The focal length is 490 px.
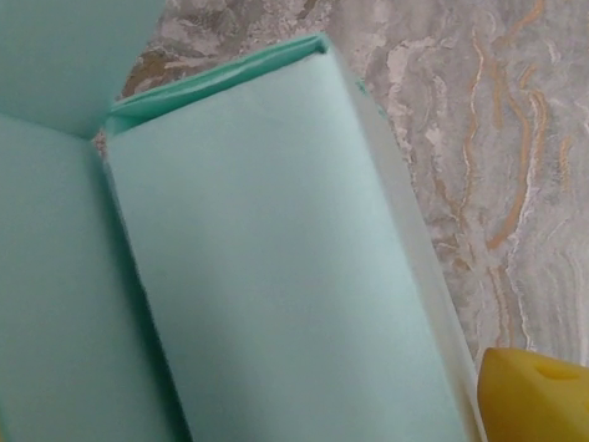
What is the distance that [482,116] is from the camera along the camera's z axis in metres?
0.161

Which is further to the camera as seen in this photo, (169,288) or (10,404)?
(169,288)

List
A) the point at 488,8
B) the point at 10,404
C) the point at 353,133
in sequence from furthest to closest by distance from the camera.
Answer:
1. the point at 488,8
2. the point at 353,133
3. the point at 10,404

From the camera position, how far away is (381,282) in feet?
0.236

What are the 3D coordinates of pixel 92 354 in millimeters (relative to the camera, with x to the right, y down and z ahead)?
(-26, 17, 64)

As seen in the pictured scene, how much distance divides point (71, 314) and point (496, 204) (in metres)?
0.139

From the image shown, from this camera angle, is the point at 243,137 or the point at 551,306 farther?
the point at 551,306

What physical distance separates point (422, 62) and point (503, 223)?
6.0 centimetres

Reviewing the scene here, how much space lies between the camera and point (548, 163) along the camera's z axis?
15.7 cm

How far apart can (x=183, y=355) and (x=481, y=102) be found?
13.0 cm

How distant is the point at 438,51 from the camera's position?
0.533 feet

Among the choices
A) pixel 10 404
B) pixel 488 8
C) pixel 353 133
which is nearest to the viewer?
pixel 10 404

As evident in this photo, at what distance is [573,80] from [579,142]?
20mm

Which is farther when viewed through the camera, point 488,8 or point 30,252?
point 488,8

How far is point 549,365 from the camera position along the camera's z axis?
8.3cm

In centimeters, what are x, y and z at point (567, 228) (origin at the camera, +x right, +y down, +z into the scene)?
(8.8, 0.2, 15.7)

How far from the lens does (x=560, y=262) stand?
15.8cm

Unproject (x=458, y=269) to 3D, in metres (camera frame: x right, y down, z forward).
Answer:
(0.056, 0.016, 0.167)

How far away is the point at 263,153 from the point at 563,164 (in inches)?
4.87

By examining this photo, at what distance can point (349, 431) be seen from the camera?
72 mm

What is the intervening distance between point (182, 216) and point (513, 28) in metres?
0.135

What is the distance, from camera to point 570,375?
79 millimetres

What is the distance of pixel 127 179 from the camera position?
0.077 metres
